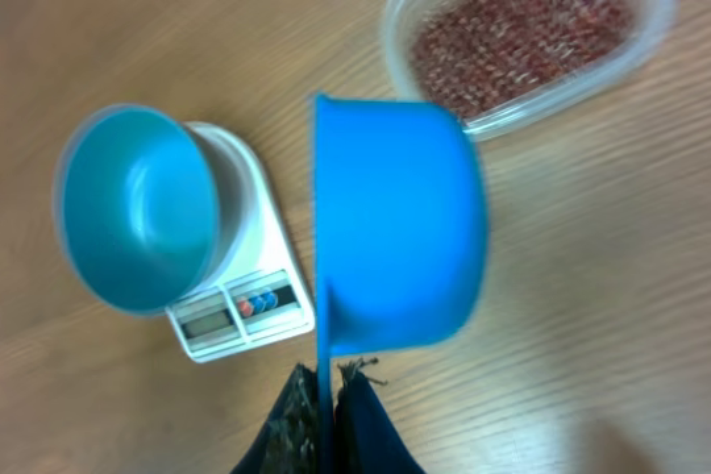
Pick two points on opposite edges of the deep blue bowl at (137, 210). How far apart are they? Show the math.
True span ≈ 16.3 cm
Edges: (80, 126), (190, 287)
Span in the image = √((190 − 80)² + (287 − 126)²) = 195 px
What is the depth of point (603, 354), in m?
0.32
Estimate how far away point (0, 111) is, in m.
0.54
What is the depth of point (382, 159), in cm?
10.8
